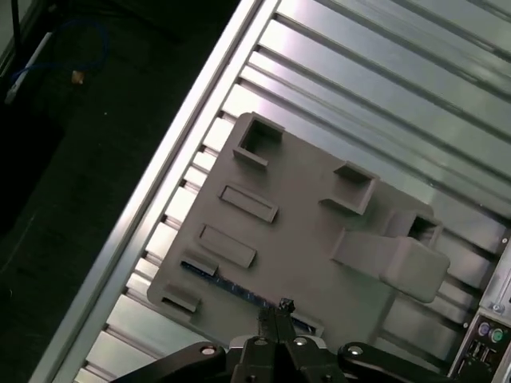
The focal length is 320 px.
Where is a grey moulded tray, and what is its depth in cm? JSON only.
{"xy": [288, 221], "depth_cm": 30.7}
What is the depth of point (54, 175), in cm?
110.2
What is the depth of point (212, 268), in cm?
28.6
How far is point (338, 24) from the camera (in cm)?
32.8
